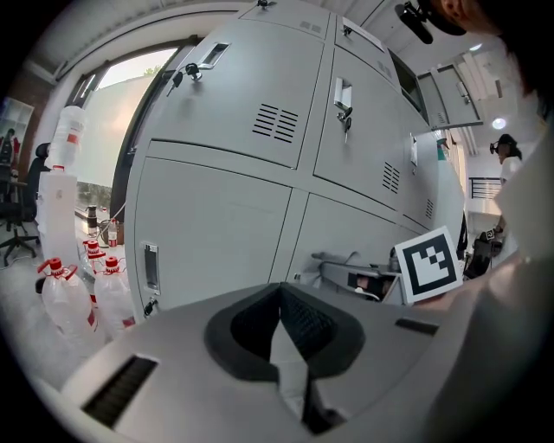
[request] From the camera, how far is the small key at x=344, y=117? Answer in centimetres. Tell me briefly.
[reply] It's about 19.2 centimetres away.
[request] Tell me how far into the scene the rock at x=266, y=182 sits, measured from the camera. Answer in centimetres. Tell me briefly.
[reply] I can't find the rock in this picture.
